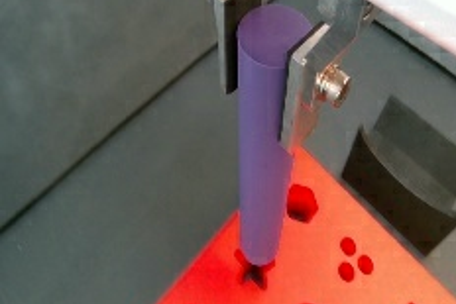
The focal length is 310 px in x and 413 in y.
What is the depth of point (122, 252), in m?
0.344
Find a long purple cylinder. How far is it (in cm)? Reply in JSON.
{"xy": [266, 36], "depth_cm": 12.9}
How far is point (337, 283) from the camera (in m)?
0.282
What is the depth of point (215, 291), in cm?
27.8
